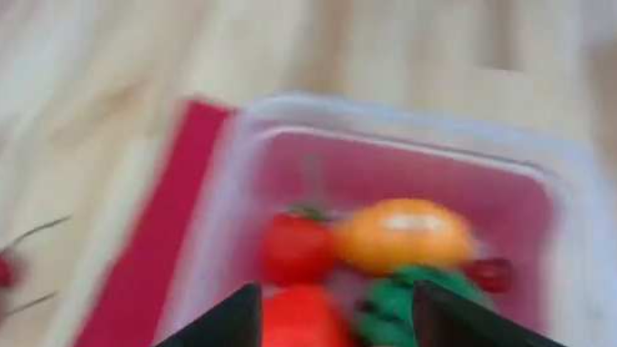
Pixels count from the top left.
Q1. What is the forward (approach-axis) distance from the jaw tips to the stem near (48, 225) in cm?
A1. 13.1

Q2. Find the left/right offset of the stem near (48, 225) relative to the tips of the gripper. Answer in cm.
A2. left: 16.1

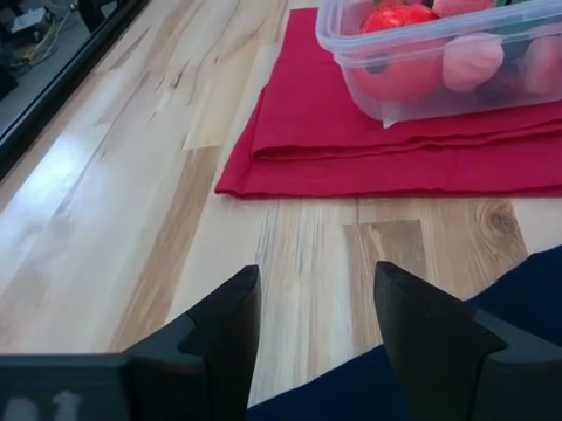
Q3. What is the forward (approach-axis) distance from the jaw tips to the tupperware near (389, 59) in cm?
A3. 11.6

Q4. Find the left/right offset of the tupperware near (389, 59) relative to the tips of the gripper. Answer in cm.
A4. right: 4.6

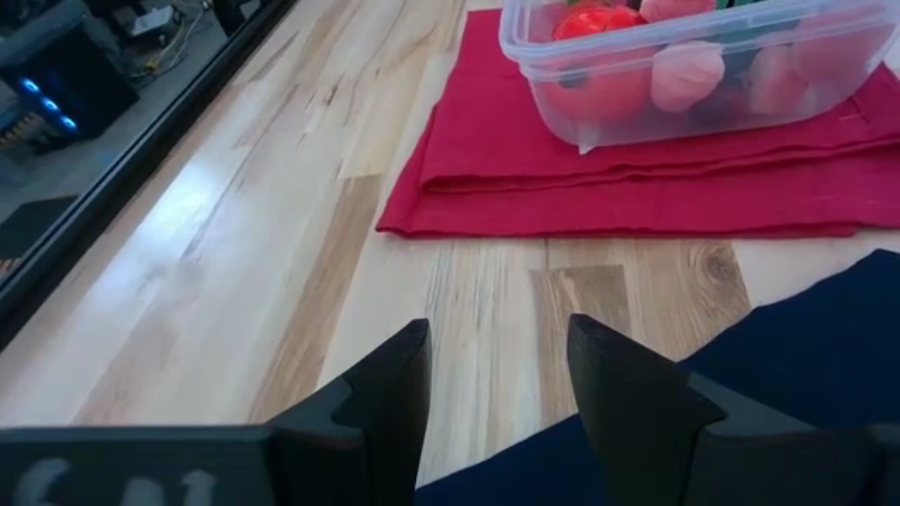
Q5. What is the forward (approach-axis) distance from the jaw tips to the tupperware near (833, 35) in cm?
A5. 9.5

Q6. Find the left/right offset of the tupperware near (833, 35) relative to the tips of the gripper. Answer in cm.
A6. right: 13.4

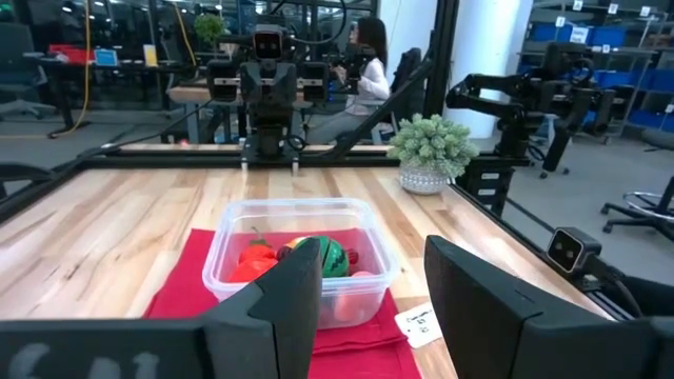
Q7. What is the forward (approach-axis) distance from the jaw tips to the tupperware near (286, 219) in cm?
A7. 28.9

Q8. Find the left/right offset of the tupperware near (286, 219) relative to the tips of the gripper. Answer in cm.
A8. left: 7.7

